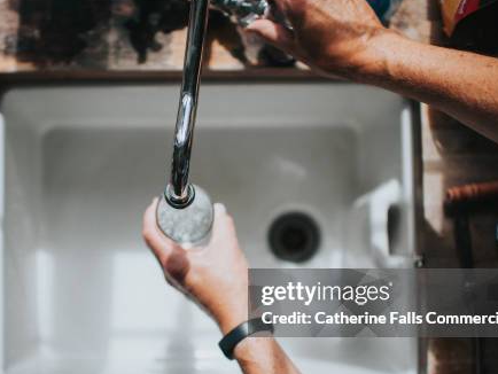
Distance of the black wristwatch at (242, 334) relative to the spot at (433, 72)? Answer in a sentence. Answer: Between the spot at (433, 72) and the black wristwatch at (242, 334), the distance is 343 mm.
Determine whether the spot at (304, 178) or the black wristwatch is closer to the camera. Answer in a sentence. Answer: Of the spot at (304, 178) and the black wristwatch, nearest the camera position is the black wristwatch.
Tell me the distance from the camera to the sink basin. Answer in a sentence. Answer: The sink basin appears at a camera distance of 904 mm.
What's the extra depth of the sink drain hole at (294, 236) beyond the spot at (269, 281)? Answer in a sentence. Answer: The camera's distance to the sink drain hole at (294, 236) is greater than its distance to the spot at (269, 281) by 201 mm.
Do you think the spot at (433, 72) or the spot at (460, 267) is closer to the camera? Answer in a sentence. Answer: Of the spot at (433, 72) and the spot at (460, 267), nearest the camera position is the spot at (433, 72).
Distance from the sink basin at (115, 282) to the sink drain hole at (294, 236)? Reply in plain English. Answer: Straight-line distance, the sink drain hole at (294, 236) to the sink basin at (115, 282): 294 mm.
